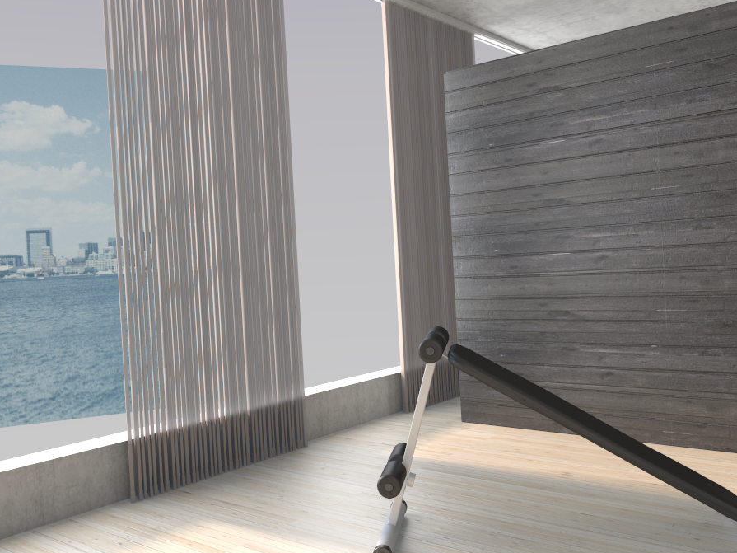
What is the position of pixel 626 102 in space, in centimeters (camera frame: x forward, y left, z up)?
(374, -133, 90)

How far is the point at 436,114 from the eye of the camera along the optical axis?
5.19 metres

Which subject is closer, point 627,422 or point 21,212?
point 627,422

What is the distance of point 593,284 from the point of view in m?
3.90

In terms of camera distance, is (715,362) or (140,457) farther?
(715,362)

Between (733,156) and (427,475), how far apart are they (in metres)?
2.09

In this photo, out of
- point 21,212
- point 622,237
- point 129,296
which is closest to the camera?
point 129,296

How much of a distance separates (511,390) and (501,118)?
223 cm

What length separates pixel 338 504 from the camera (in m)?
3.08

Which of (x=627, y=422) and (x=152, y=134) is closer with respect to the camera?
(x=152, y=134)

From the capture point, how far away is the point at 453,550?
8.30 feet

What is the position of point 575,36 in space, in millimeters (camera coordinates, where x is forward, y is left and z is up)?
(5938, -1695, 1965)

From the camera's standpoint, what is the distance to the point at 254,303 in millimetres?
3837

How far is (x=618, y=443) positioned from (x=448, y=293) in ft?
9.51

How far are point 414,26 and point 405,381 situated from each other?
7.97 feet

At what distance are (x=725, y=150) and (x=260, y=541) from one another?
2729 millimetres

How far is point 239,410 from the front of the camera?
378 centimetres

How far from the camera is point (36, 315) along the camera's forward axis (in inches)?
1196

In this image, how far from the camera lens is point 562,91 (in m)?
3.96

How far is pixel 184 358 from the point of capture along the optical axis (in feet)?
11.6

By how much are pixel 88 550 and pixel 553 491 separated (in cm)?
186

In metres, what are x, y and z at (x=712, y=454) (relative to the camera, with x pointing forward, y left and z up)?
(3.49, -1.66, -0.86)

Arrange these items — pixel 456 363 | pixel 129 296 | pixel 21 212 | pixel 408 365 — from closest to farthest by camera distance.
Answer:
pixel 456 363
pixel 129 296
pixel 408 365
pixel 21 212
